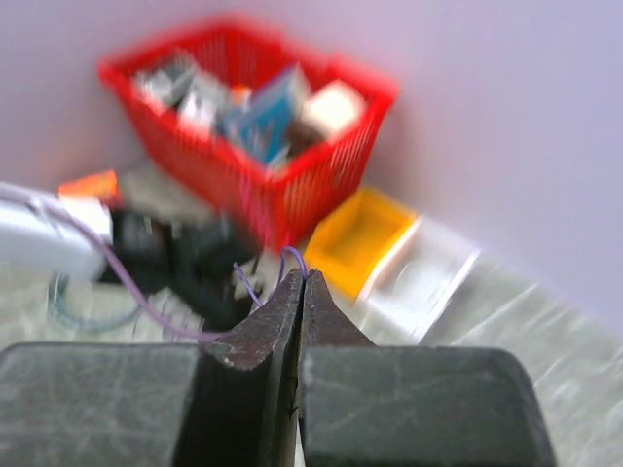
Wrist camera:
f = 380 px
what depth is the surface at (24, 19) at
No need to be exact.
23 inches.

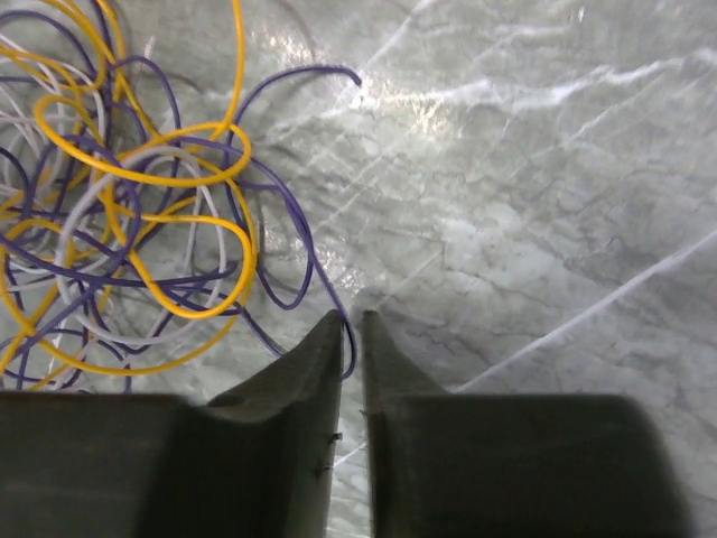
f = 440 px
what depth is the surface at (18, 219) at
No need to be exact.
7 inches.

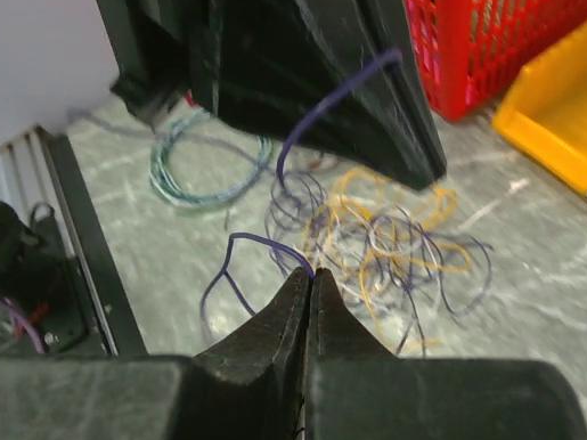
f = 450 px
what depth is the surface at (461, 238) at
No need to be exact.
17 inches.

